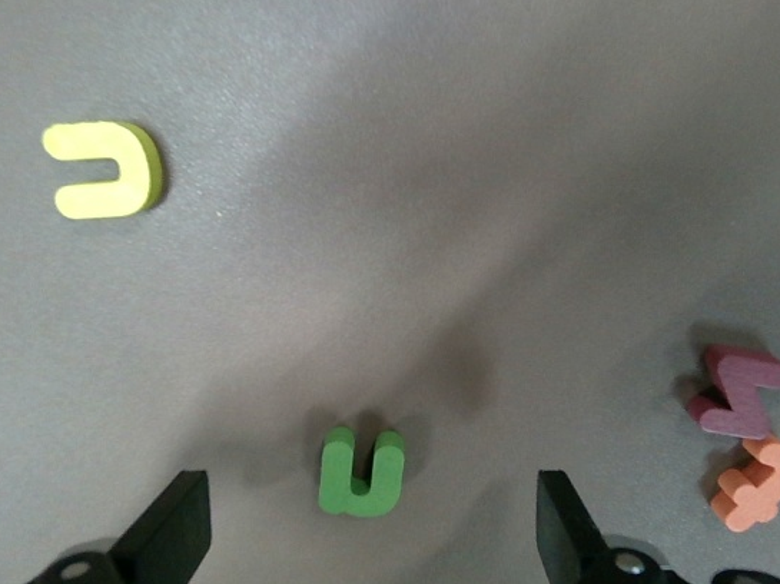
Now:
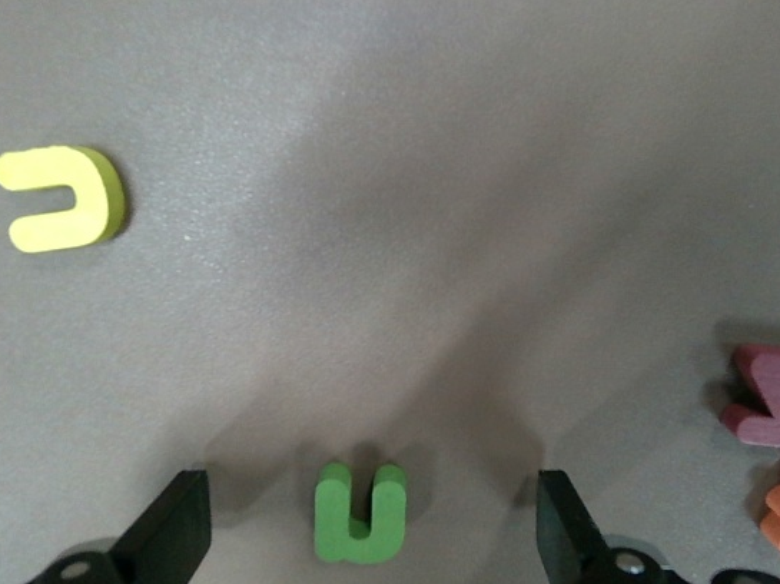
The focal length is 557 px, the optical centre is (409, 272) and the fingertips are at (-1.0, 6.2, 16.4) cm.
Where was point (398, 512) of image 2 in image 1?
[396, 474]
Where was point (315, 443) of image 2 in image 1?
[324, 407]
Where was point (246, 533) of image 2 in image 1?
[256, 485]
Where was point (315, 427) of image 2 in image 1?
[325, 393]
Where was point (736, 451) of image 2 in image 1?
[697, 437]
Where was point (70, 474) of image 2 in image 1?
[95, 423]
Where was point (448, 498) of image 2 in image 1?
[440, 464]
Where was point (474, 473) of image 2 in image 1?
[464, 443]
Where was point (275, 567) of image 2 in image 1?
[280, 517]
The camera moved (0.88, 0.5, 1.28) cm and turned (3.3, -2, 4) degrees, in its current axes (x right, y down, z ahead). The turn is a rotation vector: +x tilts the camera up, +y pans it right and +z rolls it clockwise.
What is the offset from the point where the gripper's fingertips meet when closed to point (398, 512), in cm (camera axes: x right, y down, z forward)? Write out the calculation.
In image 1: (396, 474)
Lens distortion: small
With the camera's turn undone = (396, 474) rotated by (-3.3, 2, -4) degrees = (431, 511)
Parallax in x = 431 - 398 = 33 px
Pixels from centre = 431 - 409 = 22 px
Depth = (focal length * move right - pixels from centre * move ahead) / parallax = (557 * 0.88 - 22 * 1.28) / 33 = (490.16 - 28.16) / 33 = 462 / 33 = 14.0 cm
Right of the camera = (x - centre x) * depth / focal length = (398 - 409) * 14.0 / 557 = -0.3 cm
Down from the camera = (y - centre y) * depth / focal length = (512 - 272) * 14.0 / 557 = 6.0 cm
From the fingertips = (right, down, depth) - fingertips = (-0.3, 6.0, 14.0) - (-1.0, 6.2, 16.4) = (0.7, -0.2, -2.4) cm
Would the fingertips close on that exact spot? yes
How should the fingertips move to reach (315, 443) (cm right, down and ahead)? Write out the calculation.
In image 1: (324, 407)
Lens distortion: small
With the camera's turn undone = (324, 407) rotated by (-3.3, 2, -4) degrees = (353, 446)
Parallax in x = 353 - 315 = 38 px
Pixels from centre = 353 - 409 = -56 px
Depth = (focal length * move right - pixels from centre * move ahead) / parallax = (557 * 0.88 - (-56) * 1.28) / 38 = (490.16 - (-71.68)) / 38 = 561.84 / 38 = 14.8 cm
Right of the camera = (x - centre x) * depth / focal length = (315 - 409) * 14.8 / 557 = -2.5 cm
Down from the camera = (y - centre y) * depth / focal length = (443 - 272) * 14.8 / 557 = 4.5 cm
From the fingertips = (right, down, depth) - fingertips = (-2.5, 4.5, 14.8) - (-1.0, 6.2, 16.4) = (-1.5, -1.7, -1.6) cm
Would the fingertips close on that exact spot? no
